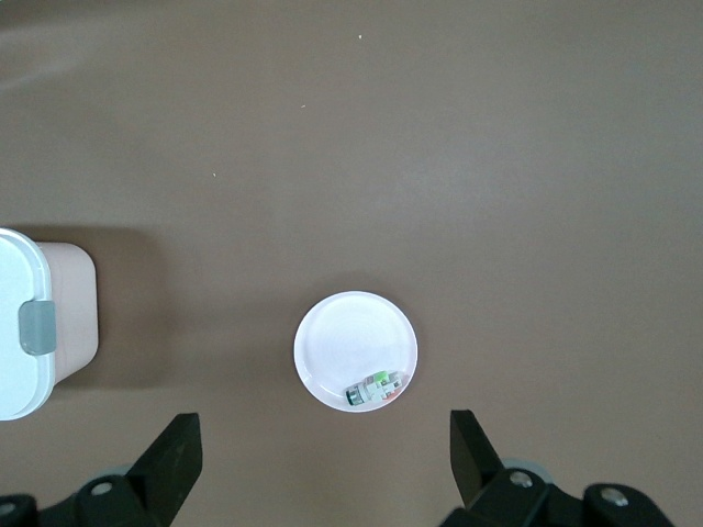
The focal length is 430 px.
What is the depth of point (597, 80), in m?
0.603
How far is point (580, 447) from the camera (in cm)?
64.5
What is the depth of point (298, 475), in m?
0.667
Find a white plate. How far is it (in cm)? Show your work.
Position in the image: (355, 335)
Edge pixels: (294, 351), (416, 351)
Size in pixels = 416 - 294 = 122 px
Actual size ~ 18.3 cm
Depth = focal length * actual size / size in pixels = 430 * 18.3 / 122 = 64.5 cm
